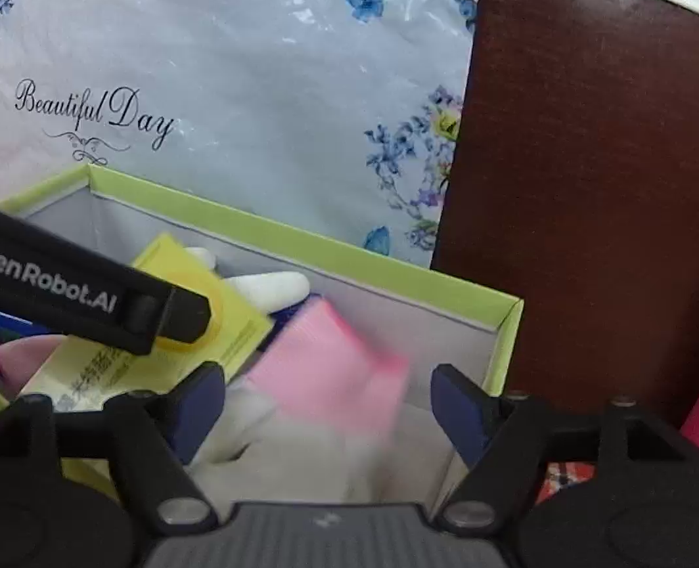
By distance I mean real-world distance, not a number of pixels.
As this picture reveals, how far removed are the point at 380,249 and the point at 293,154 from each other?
0.210 feet

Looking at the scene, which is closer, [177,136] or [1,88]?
[177,136]

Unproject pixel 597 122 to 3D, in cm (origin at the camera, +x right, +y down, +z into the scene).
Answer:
(10.6, -6.6, 18.0)

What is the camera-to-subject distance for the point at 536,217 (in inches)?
8.20

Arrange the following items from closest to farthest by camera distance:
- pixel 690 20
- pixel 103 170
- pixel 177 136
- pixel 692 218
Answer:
pixel 690 20, pixel 692 218, pixel 177 136, pixel 103 170

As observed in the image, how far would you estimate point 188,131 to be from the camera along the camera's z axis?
0.821ft

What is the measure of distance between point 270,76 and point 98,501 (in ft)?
0.691

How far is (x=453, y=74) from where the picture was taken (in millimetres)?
193

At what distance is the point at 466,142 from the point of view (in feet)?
0.672

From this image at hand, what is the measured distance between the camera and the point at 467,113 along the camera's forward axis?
0.199 metres

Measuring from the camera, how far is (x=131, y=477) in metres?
0.064

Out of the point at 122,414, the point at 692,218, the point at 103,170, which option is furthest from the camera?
the point at 103,170

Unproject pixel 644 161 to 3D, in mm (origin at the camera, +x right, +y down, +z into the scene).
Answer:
(128, -51, 179)

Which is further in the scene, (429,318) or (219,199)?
(219,199)

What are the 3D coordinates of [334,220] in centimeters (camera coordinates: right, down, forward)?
(-0.8, -3.2, 24.4)

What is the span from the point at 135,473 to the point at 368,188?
0.607ft

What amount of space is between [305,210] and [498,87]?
0.373 ft

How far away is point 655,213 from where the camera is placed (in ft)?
0.611

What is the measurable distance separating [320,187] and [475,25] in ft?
0.353

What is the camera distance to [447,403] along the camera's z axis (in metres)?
0.121

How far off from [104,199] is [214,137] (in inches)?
3.87

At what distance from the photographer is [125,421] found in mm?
80

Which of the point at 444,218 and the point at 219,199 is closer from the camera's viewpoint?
the point at 444,218
